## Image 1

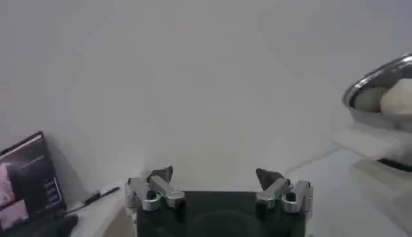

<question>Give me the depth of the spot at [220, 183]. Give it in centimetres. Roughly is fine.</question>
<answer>66 centimetres</answer>
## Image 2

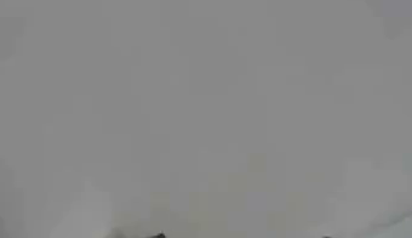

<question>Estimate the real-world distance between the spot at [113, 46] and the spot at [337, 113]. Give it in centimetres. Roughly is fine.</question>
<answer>35 centimetres</answer>
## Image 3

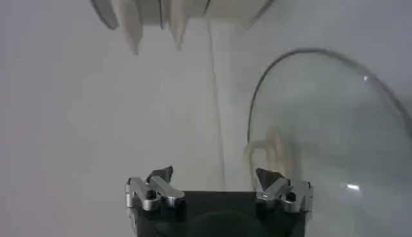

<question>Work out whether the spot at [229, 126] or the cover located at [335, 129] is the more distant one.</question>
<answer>the spot at [229, 126]</answer>
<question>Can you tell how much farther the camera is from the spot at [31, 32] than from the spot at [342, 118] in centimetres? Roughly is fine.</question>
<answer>31 centimetres</answer>
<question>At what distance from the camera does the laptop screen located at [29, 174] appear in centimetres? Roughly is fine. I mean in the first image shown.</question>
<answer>66 centimetres</answer>
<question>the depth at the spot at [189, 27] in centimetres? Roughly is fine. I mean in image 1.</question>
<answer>57 centimetres</answer>
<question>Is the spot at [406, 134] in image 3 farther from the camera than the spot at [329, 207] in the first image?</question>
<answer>no</answer>
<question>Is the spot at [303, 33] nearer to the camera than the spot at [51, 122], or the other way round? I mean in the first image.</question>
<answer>the spot at [303, 33]</answer>
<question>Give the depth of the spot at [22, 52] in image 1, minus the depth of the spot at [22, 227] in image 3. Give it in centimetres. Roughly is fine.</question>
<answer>10 centimetres</answer>
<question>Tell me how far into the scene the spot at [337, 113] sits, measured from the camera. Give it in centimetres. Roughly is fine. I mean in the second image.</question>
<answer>60 centimetres</answer>
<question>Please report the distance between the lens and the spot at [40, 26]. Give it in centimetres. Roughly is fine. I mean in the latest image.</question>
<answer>52 centimetres</answer>
